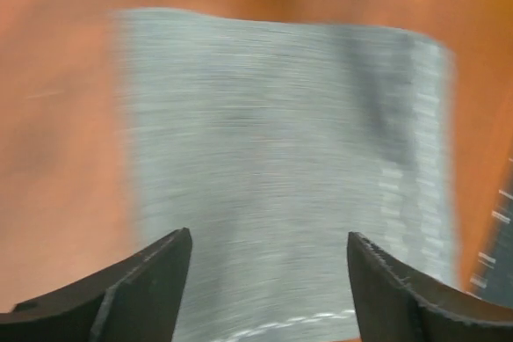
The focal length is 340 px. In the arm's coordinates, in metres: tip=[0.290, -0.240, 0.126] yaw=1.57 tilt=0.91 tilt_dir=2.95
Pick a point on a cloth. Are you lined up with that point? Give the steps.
Cloth: pixel (282, 137)
Where the gripper would land if lowered vertically: (238, 221)
Gap right in the picture ≈ 0.033 m
Gap up in the picture ≈ 0.065 m
Picture right, in the arm's axes = (cos(yaw), sin(yaw)) = (cos(1.57), sin(1.57)) = (0.001, 1.000)
Picture up, in the arm's axes = (-sin(yaw), cos(yaw)) = (-1.000, 0.001)
Move = gap right × picture right + gap up × picture up = 0.033 × (0.001, 1.000) + 0.065 × (-1.000, 0.001) = (-0.065, 0.033) m
Target = tip + move = (0.290, -0.240) + (-0.065, 0.033) = (0.225, -0.207) m
Length of the move = √((-0.065)² + 0.033²) = 0.073 m
Lined up (within 0.02 m)? 0.073 ≥ 0.02, so no
